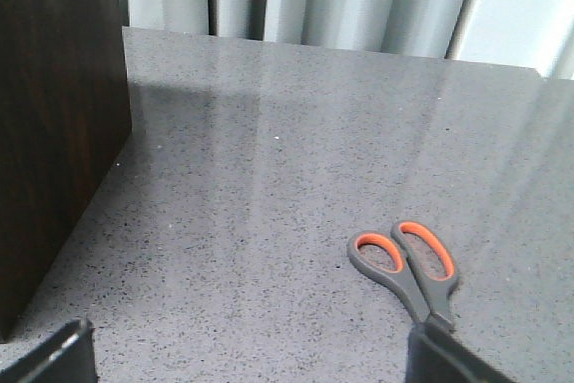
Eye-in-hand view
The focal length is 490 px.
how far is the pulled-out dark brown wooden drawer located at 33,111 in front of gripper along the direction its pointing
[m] 0.197
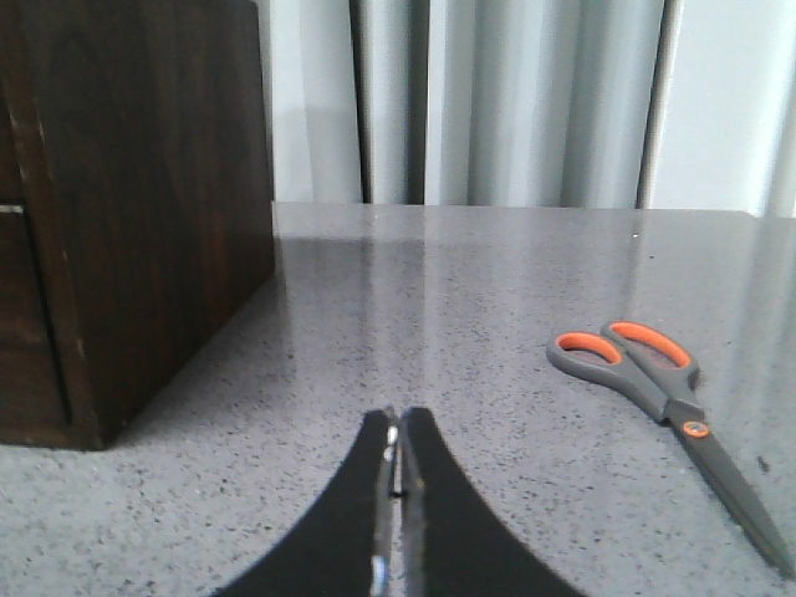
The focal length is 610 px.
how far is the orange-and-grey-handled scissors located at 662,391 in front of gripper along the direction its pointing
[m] 0.178
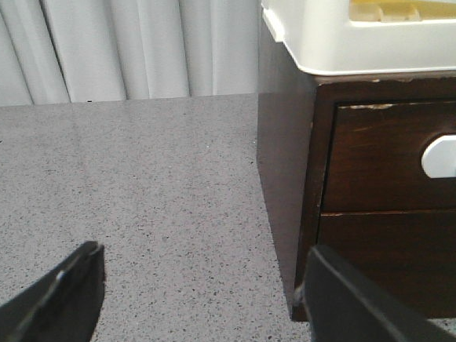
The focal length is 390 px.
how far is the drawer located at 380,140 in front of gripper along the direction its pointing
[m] 0.124
